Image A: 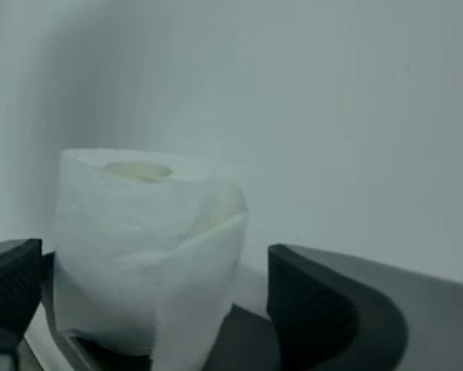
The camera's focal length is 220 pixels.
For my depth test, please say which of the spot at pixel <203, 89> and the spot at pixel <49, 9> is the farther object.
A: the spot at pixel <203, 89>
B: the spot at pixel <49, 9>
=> B: the spot at pixel <49, 9>
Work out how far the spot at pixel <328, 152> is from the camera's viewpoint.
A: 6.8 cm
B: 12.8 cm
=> B: 12.8 cm
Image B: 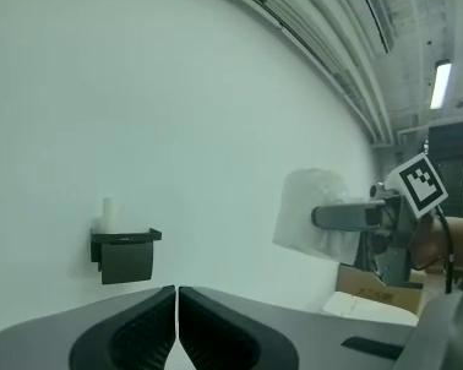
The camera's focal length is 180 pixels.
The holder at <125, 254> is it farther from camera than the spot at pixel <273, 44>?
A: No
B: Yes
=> A: No
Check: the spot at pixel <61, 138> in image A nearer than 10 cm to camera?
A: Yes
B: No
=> B: No
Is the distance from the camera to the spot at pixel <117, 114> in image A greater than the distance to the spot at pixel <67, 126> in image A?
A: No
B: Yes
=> A: No
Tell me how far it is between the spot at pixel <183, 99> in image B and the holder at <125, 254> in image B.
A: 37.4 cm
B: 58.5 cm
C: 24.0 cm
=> B: 58.5 cm
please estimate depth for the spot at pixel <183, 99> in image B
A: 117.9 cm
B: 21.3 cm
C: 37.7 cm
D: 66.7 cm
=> D: 66.7 cm
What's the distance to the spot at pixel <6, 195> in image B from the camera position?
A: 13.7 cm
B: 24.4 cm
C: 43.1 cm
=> B: 24.4 cm
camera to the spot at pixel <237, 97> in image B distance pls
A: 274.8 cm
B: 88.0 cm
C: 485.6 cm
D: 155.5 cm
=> B: 88.0 cm
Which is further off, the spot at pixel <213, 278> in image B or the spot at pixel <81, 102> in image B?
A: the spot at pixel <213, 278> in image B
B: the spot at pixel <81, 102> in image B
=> A: the spot at pixel <213, 278> in image B
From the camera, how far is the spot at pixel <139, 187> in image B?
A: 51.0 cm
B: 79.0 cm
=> A: 51.0 cm
